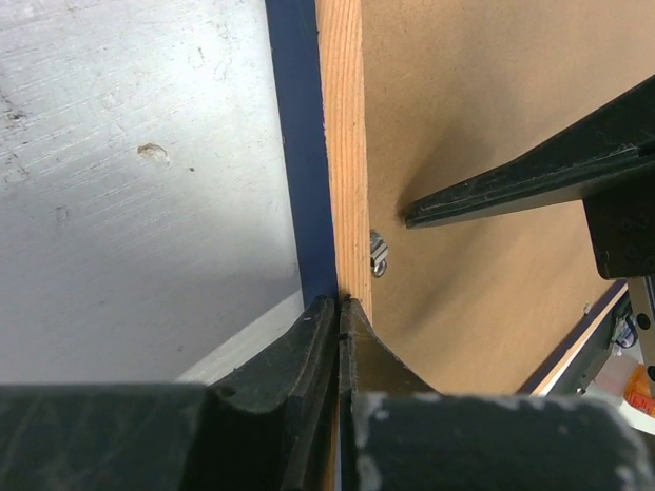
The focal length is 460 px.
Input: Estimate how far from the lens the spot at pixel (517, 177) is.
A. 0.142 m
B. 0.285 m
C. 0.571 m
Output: A
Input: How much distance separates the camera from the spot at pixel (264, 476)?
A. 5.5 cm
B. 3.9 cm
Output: A
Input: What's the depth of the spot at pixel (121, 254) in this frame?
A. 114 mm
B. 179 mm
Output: A
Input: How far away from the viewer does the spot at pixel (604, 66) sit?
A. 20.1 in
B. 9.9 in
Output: B
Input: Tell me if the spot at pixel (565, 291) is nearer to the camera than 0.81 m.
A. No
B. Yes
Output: B
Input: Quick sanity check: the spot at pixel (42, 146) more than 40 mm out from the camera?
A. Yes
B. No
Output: A
